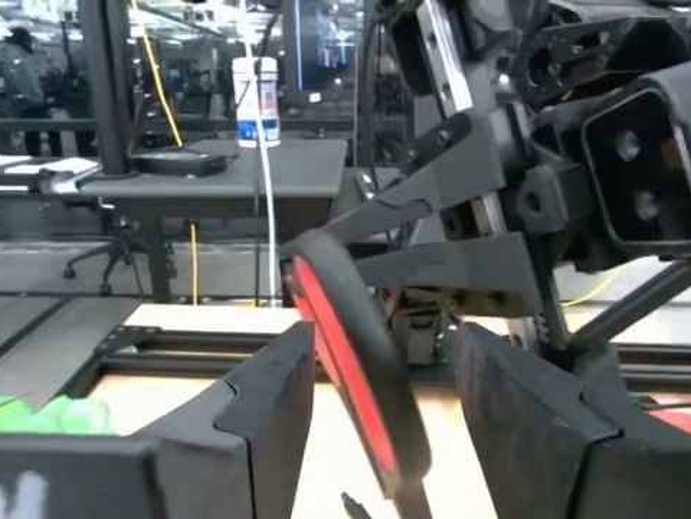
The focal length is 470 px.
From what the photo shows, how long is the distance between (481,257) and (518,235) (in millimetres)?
14

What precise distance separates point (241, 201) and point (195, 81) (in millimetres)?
2527

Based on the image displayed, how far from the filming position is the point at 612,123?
0.455ft

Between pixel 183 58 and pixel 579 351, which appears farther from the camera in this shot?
pixel 183 58

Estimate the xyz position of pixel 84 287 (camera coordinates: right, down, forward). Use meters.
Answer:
(-1.530, 0.164, 2.664)

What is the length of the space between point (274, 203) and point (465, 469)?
531 millimetres

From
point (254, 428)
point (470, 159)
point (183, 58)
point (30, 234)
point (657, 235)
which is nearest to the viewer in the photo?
point (254, 428)

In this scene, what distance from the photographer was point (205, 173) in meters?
0.861

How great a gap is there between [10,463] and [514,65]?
18.3 centimetres

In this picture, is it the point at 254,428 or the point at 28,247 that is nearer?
the point at 254,428

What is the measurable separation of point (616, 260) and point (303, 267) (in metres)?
0.106

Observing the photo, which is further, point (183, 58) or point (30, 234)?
point (30, 234)

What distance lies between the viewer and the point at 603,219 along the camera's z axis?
0.506 ft

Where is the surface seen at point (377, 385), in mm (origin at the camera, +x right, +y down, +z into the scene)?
(7, 29, 108)

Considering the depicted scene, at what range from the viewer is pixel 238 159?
988mm

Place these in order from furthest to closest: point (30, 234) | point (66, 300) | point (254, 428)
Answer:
1. point (30, 234)
2. point (66, 300)
3. point (254, 428)

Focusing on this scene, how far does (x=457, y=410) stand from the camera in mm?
484

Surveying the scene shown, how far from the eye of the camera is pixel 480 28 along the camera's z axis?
16.9 cm

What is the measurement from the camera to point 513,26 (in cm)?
16.1

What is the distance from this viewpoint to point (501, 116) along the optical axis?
0.522ft

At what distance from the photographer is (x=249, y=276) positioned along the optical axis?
274.1cm

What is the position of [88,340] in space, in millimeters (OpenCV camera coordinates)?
(-1219, 385, 2155)

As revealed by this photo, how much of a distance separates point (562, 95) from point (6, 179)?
2.016m
